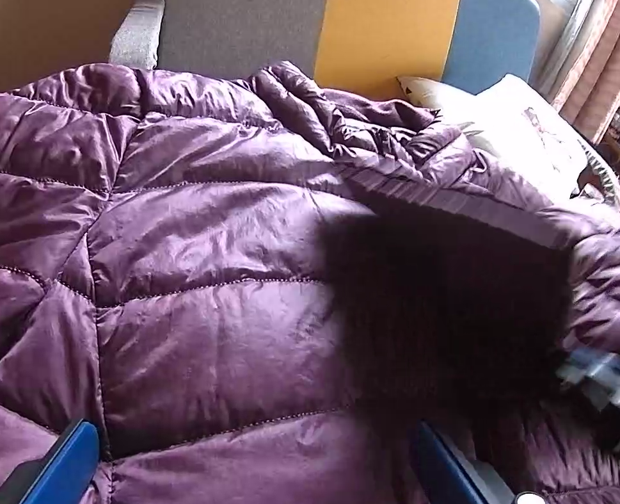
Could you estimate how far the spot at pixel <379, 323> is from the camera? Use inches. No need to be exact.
approx. 6 inches
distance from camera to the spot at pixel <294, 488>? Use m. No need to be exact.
approx. 0.09 meters
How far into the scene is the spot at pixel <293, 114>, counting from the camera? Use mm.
approx. 242 millimeters
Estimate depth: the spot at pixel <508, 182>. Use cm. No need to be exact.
approx. 29 centimeters
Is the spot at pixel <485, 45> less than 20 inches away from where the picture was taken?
nope
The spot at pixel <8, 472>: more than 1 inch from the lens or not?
yep
